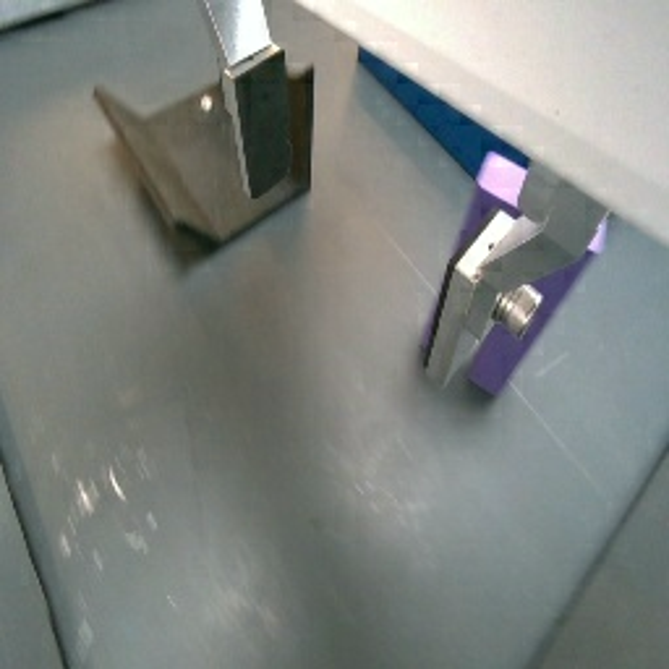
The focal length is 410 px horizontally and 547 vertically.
Which lies at a shorter distance from the camera: the spot at pixel 338,197 or the spot at pixel 550,393?
the spot at pixel 550,393

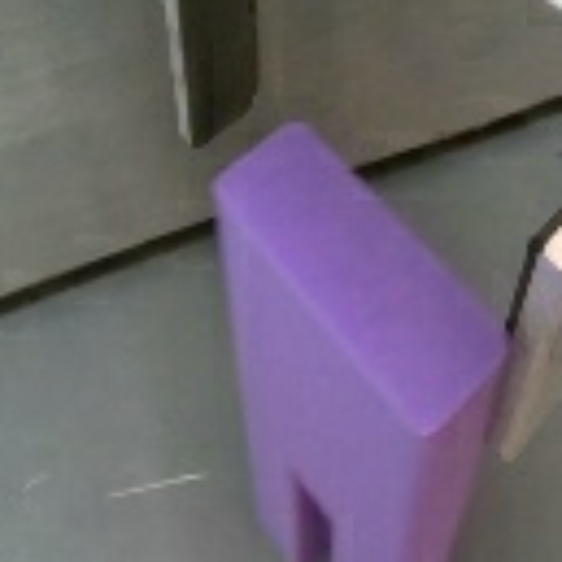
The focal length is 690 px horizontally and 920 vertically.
Which lies at a shorter distance from the camera: the spot at pixel 45,477 or the spot at pixel 289,503?
the spot at pixel 289,503

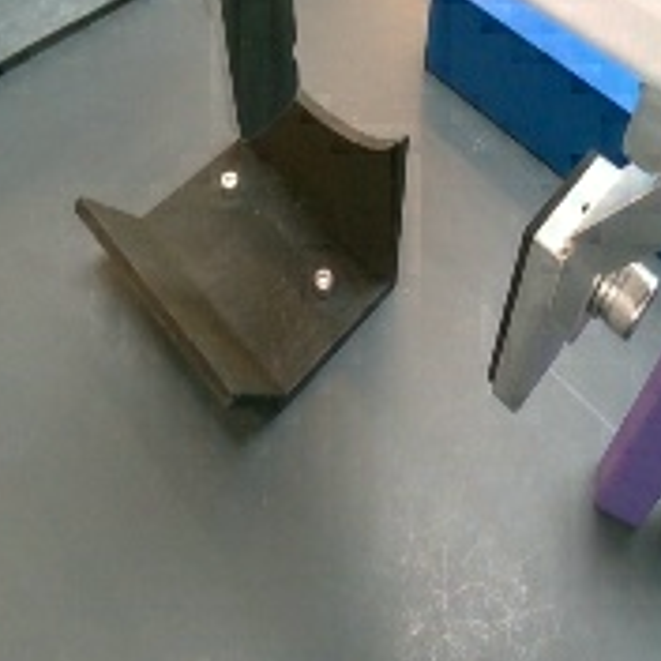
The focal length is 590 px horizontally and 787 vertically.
Which lies at a shorter distance from the camera: the spot at pixel 324,9 or the spot at pixel 384,122?
the spot at pixel 384,122

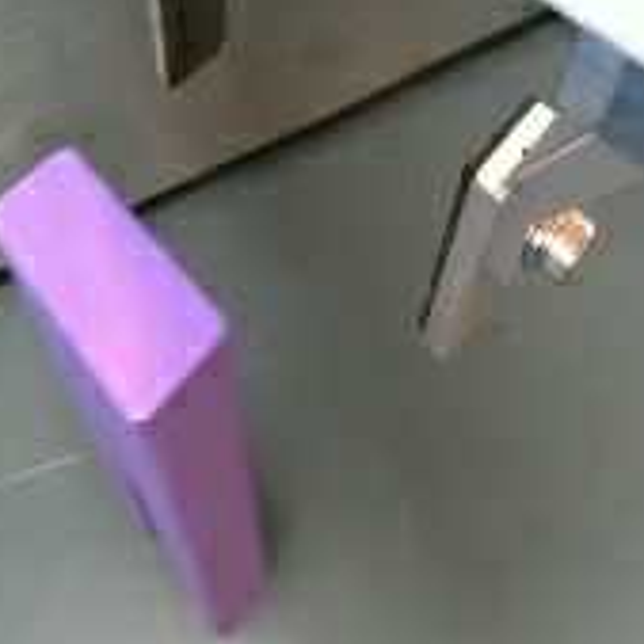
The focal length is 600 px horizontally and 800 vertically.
Which lies at a shorter distance from the camera: the spot at pixel 188,17 or the spot at pixel 66,66?
the spot at pixel 188,17

